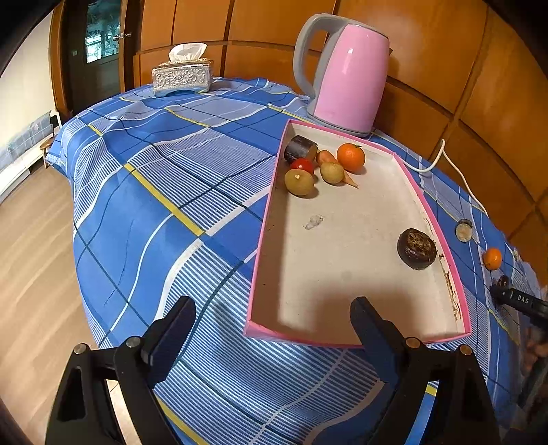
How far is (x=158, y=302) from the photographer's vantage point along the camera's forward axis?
156mm

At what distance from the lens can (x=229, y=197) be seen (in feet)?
0.635

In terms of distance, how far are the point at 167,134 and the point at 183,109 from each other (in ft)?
0.501

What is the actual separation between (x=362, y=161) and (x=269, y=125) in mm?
176

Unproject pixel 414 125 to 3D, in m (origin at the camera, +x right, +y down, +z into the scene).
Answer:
(0.367, -0.294, 0.394)

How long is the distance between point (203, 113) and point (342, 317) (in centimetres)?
41.3

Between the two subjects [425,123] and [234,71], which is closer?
[425,123]

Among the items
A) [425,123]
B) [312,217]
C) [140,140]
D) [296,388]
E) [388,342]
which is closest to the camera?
[388,342]

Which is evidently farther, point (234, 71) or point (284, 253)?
point (234, 71)

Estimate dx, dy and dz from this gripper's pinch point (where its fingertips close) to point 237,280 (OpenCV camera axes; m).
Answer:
(-0.024, -0.005, 0.013)

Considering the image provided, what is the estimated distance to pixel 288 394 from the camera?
0.121m

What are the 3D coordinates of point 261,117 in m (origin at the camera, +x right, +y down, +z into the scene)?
(-0.021, -0.228, 0.349)

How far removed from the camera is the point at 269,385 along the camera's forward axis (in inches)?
4.96

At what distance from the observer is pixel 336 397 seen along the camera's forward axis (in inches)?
4.36

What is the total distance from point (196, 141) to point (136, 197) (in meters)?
0.134

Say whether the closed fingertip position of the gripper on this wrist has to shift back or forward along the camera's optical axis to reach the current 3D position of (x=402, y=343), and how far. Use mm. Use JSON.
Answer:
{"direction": "back", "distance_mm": 65}

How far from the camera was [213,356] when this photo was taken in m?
0.140

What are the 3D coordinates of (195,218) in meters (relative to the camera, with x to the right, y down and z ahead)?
(-0.066, -0.017, 0.171)

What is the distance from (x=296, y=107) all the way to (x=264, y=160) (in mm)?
279

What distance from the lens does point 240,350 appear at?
132 millimetres

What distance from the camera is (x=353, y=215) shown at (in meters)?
0.207

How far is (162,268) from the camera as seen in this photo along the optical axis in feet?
0.500

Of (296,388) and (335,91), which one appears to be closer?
(296,388)

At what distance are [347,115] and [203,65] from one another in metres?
0.405

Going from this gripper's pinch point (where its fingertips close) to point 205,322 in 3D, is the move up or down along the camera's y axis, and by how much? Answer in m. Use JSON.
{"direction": "down", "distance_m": 0.027}

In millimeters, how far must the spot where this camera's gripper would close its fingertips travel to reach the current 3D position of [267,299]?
8

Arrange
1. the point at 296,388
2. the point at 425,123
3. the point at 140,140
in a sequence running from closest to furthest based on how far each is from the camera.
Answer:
the point at 296,388
the point at 140,140
the point at 425,123
